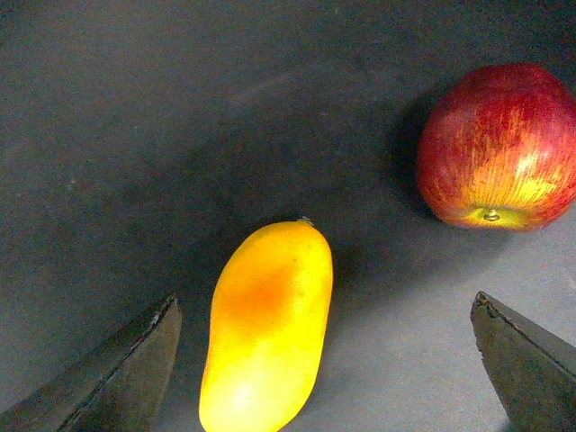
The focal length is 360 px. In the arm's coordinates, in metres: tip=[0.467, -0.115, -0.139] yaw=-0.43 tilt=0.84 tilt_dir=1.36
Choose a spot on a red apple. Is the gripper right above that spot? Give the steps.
Red apple: at (497, 159)
Spot straight below the gripper: (347, 315)
Error right in the image: about 0.070 m
Error up in the image: about 0.062 m
Image right, in the arm's axes = (cos(yaw), sin(yaw)) = (cos(-0.43), sin(-0.43)) = (0.909, -0.417)
Image up, in the arm's axes = (-sin(yaw), cos(yaw)) = (0.417, 0.909)
Move = error right * image right + error up * image up = 0.070 * (0.909, -0.417) + 0.062 * (0.417, 0.909) = (0.089, 0.027) m
Target = tip + move = (0.467, -0.115) + (0.089, 0.027) = (0.556, -0.088) m
Distance to move = sqrt(0.089^2 + 0.027^2) = 0.093 m
Lined up (within 0.02 m)? 0.093 >= 0.02, so no
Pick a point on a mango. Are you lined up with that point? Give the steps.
Mango: at (273, 292)
Spot straight below the gripper: (347, 315)
Error right in the image: about -0.030 m
Error up in the image: about 0.008 m
Image right, in the arm's axes = (cos(yaw), sin(yaw)) = (cos(-0.43), sin(-0.43)) = (0.909, -0.417)
Image up, in the arm's axes = (-sin(yaw), cos(yaw)) = (0.417, 0.909)
Move = error right * image right + error up * image up = -0.030 * (0.909, -0.417) + 0.008 * (0.417, 0.909) = (-0.024, 0.020) m
Target = tip + move = (0.467, -0.115) + (-0.024, 0.020) = (0.443, -0.095) m
Distance to move = sqrt((-0.024)^2 + 0.020^2) = 0.031 m
Lined up (within 0.02 m)? 0.031 >= 0.02, so no
